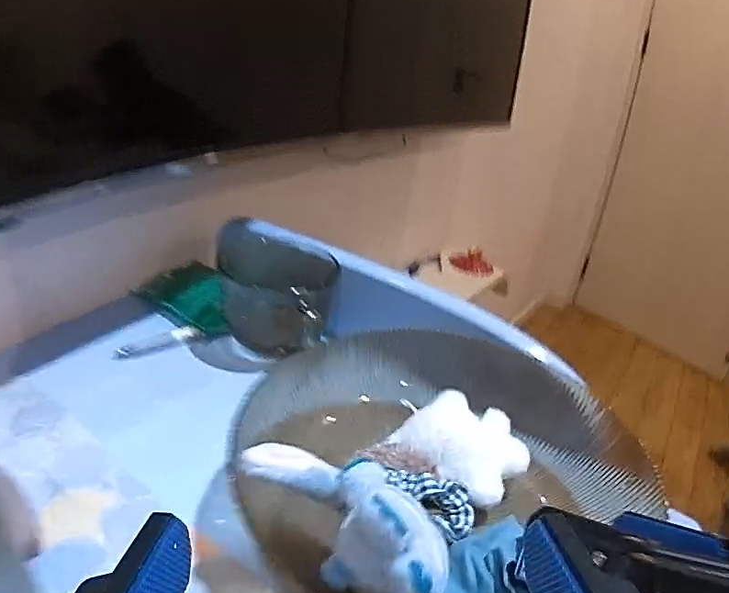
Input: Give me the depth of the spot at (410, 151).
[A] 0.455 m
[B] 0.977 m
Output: [B]
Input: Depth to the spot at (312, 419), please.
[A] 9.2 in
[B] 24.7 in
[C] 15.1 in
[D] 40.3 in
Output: [C]
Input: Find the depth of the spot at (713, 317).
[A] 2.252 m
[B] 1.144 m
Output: [A]
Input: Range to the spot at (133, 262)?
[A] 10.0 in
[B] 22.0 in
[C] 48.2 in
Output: [B]
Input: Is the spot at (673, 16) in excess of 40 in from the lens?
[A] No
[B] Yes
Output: [B]
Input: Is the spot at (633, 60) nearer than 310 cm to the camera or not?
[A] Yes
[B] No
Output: [A]
